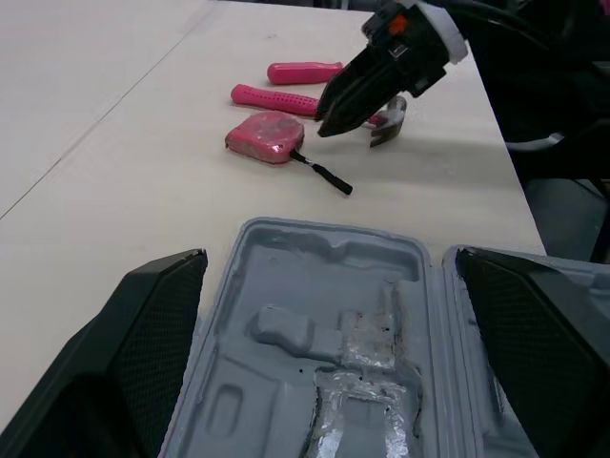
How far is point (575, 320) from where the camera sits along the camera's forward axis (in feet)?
0.20

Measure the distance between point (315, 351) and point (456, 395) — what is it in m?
0.07

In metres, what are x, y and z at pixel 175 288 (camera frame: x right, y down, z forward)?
(-0.028, 0.012, 0.080)

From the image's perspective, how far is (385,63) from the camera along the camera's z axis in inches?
10.43

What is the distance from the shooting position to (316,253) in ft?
0.82

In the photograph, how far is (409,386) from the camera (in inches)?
7.49

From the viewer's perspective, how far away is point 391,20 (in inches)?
10.03

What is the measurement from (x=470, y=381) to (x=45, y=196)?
336 mm

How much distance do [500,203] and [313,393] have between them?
224mm

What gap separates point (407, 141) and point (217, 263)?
0.22 meters

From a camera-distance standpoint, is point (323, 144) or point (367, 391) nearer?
point (367, 391)

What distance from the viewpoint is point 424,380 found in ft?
0.62

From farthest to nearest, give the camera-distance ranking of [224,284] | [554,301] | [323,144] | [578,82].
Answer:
1. [578,82]
2. [323,144]
3. [224,284]
4. [554,301]

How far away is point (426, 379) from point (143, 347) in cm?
16.3

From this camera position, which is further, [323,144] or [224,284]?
[323,144]

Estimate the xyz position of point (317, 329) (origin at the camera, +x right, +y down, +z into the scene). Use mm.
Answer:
(7, 55, 208)

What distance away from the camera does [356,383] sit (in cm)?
19.4

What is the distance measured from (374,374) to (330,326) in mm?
36

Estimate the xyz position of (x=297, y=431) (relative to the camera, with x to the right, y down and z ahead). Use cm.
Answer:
(-0.3, 9.5, 17.6)

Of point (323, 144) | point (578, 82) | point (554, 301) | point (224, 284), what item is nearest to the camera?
point (554, 301)

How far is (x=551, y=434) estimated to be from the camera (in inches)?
2.59

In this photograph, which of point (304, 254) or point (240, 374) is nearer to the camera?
point (240, 374)

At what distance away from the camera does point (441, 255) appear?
0.27 meters
